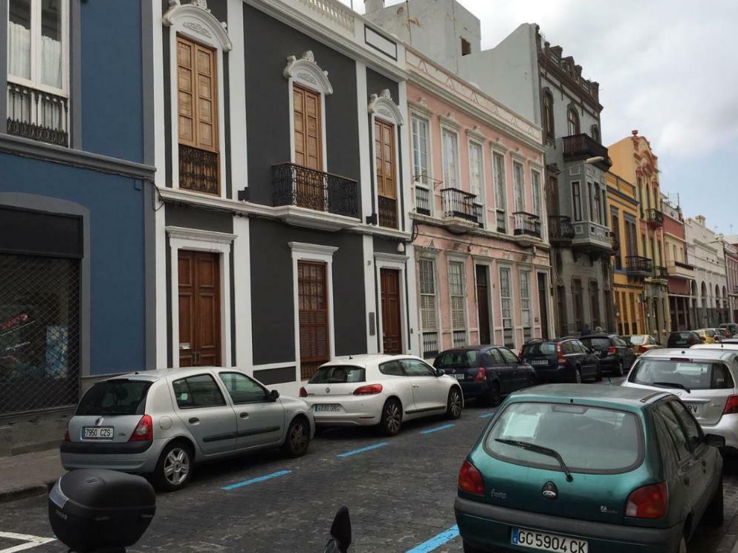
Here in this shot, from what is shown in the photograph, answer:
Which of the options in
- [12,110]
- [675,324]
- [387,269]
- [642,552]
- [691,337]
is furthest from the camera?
[675,324]

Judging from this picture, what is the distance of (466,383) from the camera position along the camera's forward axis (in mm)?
16659

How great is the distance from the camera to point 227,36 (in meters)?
15.5

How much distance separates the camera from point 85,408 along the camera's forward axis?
357 inches

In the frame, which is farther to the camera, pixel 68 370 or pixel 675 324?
pixel 675 324

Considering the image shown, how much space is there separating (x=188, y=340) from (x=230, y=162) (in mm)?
3890

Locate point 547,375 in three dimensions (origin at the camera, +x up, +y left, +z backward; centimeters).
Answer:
(-283, -507, -2086)

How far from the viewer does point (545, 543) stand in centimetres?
501

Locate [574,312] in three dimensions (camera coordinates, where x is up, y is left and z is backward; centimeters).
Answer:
(-170, -984, -3499)

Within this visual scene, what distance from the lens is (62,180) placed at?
39.3 feet

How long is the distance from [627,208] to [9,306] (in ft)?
130

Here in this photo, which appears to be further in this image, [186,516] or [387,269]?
[387,269]

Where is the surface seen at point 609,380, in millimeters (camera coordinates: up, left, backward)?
(-3270, -7580, -23101)

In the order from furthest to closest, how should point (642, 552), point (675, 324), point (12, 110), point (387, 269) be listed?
point (675, 324)
point (387, 269)
point (12, 110)
point (642, 552)

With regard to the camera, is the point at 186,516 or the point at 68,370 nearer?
the point at 186,516

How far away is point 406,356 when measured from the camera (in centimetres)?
1407

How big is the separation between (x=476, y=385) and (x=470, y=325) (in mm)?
8533

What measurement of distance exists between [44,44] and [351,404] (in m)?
8.00

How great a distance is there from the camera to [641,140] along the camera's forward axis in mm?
48098

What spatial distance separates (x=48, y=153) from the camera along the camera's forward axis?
11.7 metres

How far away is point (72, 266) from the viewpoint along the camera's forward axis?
1226cm

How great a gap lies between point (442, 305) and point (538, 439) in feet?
59.3

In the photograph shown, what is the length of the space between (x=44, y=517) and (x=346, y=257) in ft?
39.1
